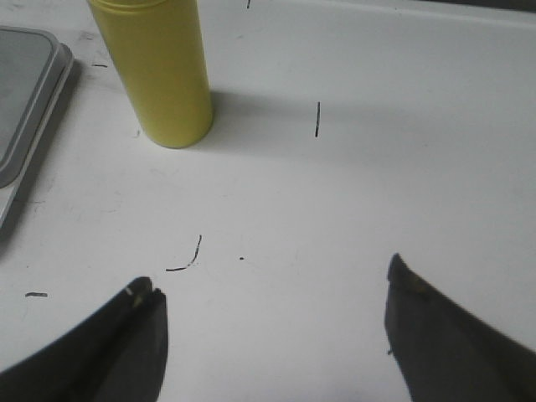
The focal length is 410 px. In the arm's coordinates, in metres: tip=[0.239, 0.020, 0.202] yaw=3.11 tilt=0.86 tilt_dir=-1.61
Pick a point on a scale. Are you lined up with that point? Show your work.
Scale: at (36, 63)
Where the gripper would land if lowered vertically: (273, 370)
Error right in the image ≈ -0.190 m
Error up in the image ≈ 0.228 m
Image right, in the arm's axes = (cos(yaw), sin(yaw)) = (cos(3.11), sin(3.11)) = (-1.000, 0.032)
Image up, in the arm's axes = (-sin(yaw), cos(yaw)) = (-0.032, -1.000)
Move = error right × image right + error up × image up = -0.190 × (-1.000, 0.032) + 0.228 × (-0.032, -1.000) = (0.183, -0.234) m
Goal = tip + move = (0.239, 0.020) + (0.183, -0.234) = (0.422, -0.214) m
Length of the move = √(0.183² + (-0.234)²) = 0.297 m
Lined up (within 0.02 m)? 0.297 ≥ 0.02, so no
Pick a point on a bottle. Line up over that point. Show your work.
Bottle: at (152, 37)
Where the gripper would land if lowered vertically: (273, 370)
Error right in the image ≈ -0.068 m
Error up in the image ≈ 0.167 m
Image right, in the arm's axes = (cos(yaw), sin(yaw)) = (cos(3.11), sin(3.11)) = (-1.000, 0.032)
Image up, in the arm's axes = (-sin(yaw), cos(yaw)) = (-0.032, -1.000)
Move = error right × image right + error up × image up = -0.068 × (-1.000, 0.032) + 0.167 × (-0.032, -1.000) = (0.063, -0.169) m
Goal = tip + move = (0.239, 0.020) + (0.063, -0.169) = (0.302, -0.149) m
Length of the move = √(0.063² + (-0.169)²) = 0.180 m
Lined up before moving (within 0.02 m)? 0.180 ≥ 0.02, so no
